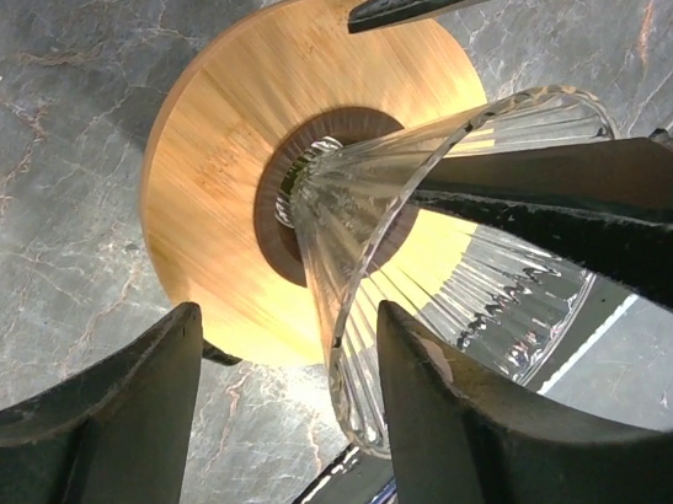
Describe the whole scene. A clear, ribbed, cone-shaped glass piece is tilted over a round wooden disc with a dark brown ring at its center. Black gripper parts reach in around it. The surface below is grey with a marble-like pattern of pale and rusty veins.
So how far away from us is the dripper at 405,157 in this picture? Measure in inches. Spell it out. five inches
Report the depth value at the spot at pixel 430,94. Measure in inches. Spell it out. six inches
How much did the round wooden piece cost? The photo can't show that.
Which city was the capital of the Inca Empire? Cusco was the capital of the Inca Empire.
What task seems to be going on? Handling a glass cone over a wooden disc
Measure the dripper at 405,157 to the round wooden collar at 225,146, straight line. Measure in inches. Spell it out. two inches
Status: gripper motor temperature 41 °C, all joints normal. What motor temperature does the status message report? 41 °C
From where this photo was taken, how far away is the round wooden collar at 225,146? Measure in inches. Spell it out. five inches
